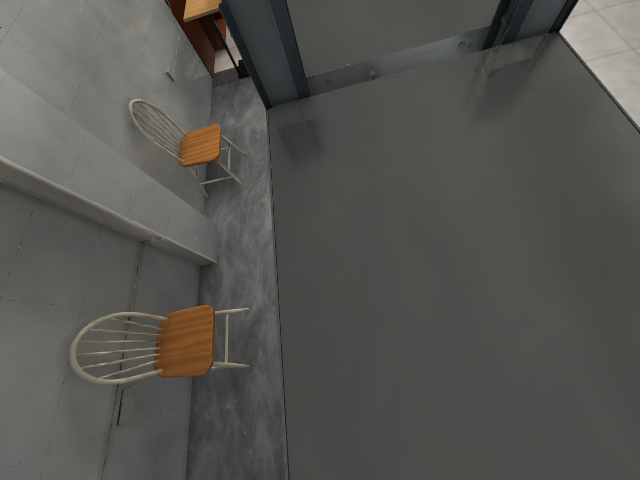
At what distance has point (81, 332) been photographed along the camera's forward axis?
116.1cm

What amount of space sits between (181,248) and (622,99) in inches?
145.61

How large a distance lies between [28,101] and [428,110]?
1596 mm

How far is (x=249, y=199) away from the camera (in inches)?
93.25

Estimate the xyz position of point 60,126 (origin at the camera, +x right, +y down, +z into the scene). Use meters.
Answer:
(-1.198, -0.524, 1.139)

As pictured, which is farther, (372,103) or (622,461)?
(372,103)

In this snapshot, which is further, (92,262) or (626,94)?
(626,94)

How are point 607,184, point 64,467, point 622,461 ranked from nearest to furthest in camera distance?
point 622,461
point 607,184
point 64,467

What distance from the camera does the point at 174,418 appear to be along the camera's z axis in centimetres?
164.3

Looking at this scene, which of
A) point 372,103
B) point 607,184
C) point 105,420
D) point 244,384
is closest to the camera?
point 607,184

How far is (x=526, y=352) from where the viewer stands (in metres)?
0.204

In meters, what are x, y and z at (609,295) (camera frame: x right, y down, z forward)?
(0.243, 0.047, 0.207)

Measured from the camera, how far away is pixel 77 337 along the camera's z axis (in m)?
1.144

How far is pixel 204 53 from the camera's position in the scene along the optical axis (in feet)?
10.003

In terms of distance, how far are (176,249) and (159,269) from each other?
0.581 feet

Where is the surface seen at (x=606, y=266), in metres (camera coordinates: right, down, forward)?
(0.250, 0.023, 0.215)

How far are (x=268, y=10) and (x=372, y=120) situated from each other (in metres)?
0.164

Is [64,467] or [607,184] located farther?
[64,467]

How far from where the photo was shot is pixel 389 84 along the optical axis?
34.0cm

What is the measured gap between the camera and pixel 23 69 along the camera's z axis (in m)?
1.175

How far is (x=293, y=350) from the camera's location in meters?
0.239

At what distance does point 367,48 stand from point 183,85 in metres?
2.861

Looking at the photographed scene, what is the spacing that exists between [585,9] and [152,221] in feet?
14.200
